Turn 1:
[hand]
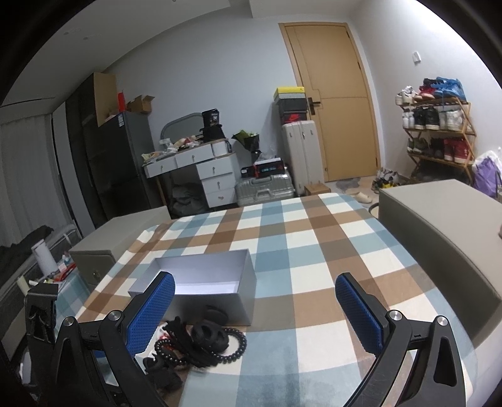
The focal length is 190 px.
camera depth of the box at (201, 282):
0.33 m
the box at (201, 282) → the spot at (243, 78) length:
2.22 m
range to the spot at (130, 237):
0.54 m
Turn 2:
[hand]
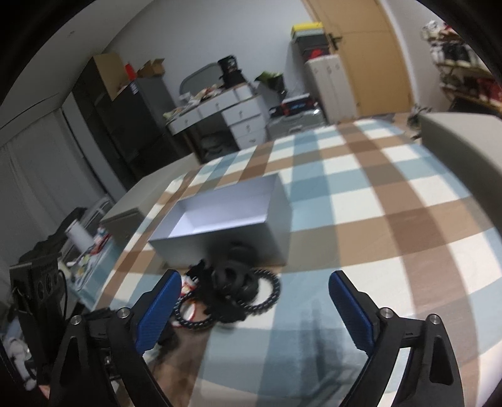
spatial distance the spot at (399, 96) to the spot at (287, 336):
2.50 m
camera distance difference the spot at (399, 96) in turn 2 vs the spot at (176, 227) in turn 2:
1.11 m
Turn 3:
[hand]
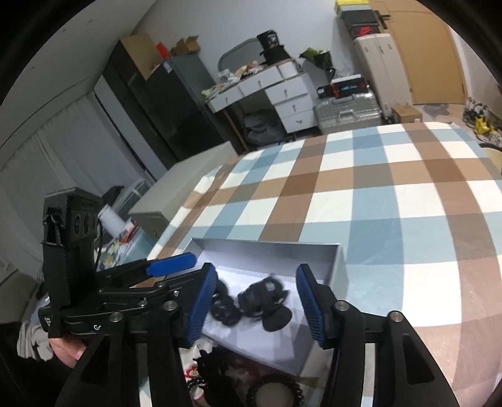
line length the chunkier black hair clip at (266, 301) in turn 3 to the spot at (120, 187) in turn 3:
2.66 m
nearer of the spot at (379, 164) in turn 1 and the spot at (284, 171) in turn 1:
the spot at (284, 171) in turn 1
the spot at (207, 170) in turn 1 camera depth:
1.77 m
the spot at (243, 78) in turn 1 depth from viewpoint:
1.77 m
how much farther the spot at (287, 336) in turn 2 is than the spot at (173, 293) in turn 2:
0.05 m
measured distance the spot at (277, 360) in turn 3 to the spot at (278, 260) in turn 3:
0.10 m
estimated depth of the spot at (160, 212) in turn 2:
0.49 m
